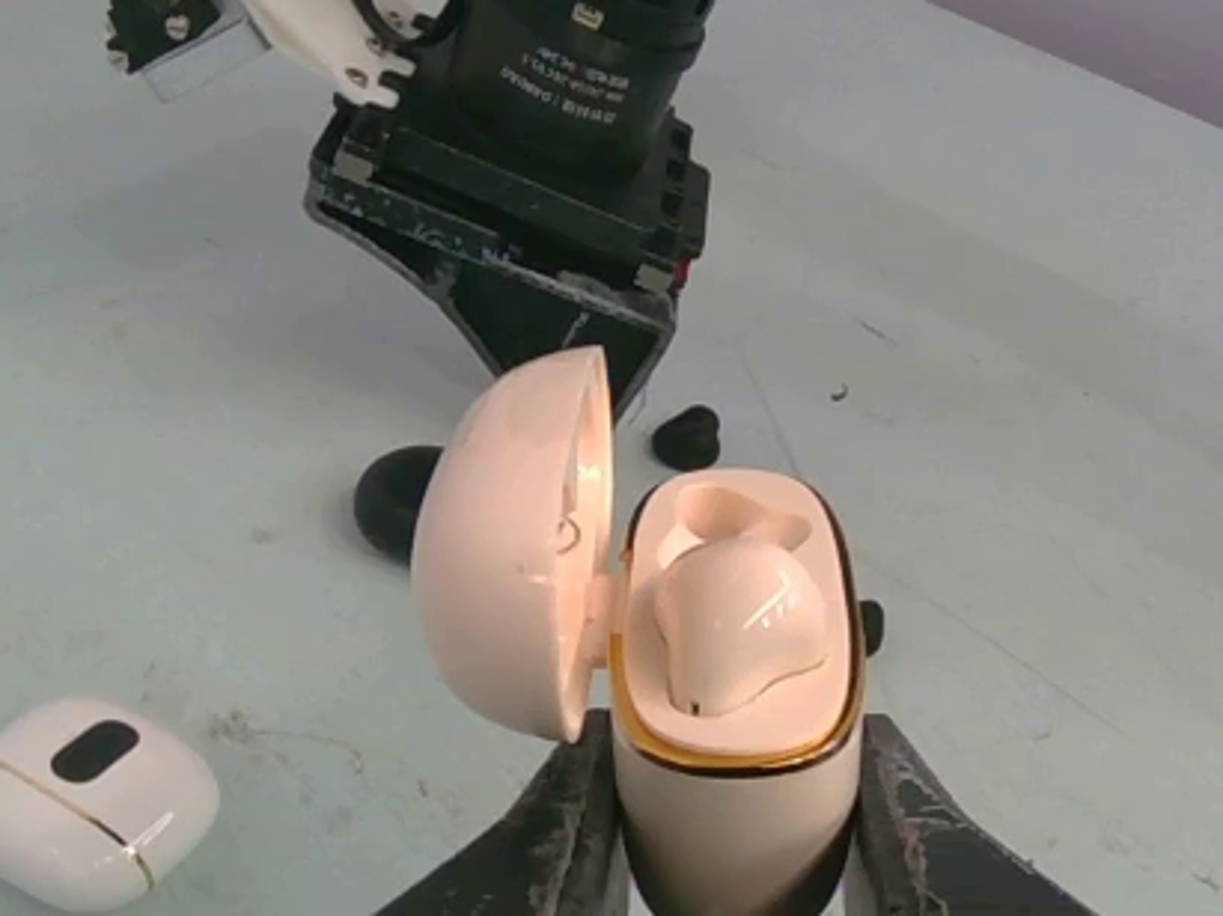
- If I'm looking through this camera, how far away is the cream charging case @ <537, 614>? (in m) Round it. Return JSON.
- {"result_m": 0.10}
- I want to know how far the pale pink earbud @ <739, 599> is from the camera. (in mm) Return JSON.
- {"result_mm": 108}
